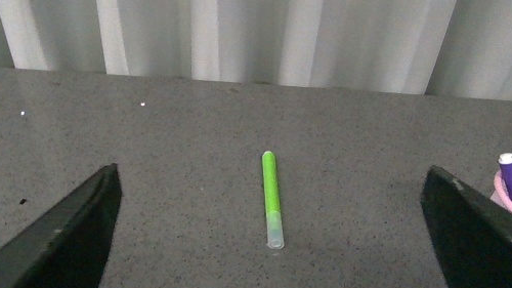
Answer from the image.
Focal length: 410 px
The arm's lateral step to align the jaws with the purple pen at (510, 164) is 9 inches to the right.
The green pen at (270, 190) is located 14 inches from the end effector's fingertips.
The distance from the camera to the purple pen at (510, 164) is 14 inches.
